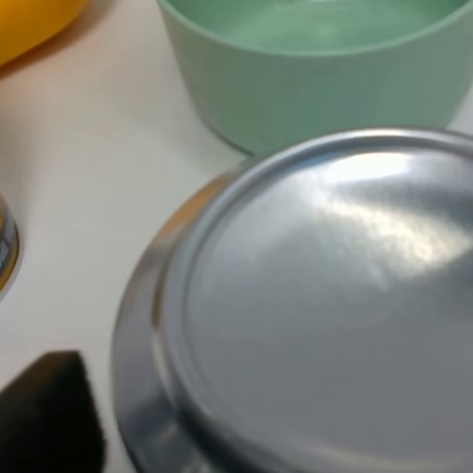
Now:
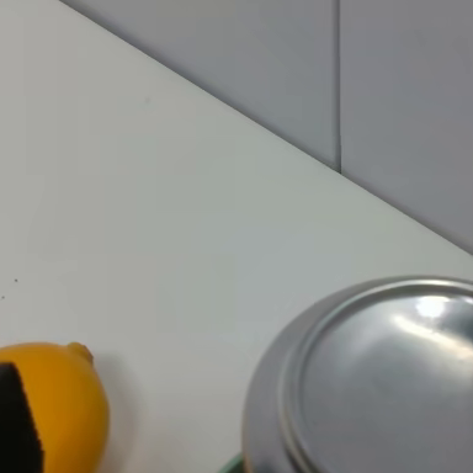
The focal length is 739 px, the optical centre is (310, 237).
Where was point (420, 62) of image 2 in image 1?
out of view
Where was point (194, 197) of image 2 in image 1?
out of view
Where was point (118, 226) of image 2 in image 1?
out of view
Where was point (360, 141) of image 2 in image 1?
out of view
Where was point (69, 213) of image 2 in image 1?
out of view
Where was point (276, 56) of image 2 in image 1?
out of view
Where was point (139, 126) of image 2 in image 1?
out of view
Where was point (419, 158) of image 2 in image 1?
out of view
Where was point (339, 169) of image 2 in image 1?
out of view
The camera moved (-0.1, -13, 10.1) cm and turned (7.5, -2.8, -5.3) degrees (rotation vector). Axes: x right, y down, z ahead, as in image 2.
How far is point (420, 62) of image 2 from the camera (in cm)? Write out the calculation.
Match in image 1: out of view, so can't triangulate
Depth ≈ 24.8 cm
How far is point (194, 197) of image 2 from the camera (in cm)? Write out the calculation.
Match in image 1: out of view, so can't triangulate
Depth ≈ 32.3 cm
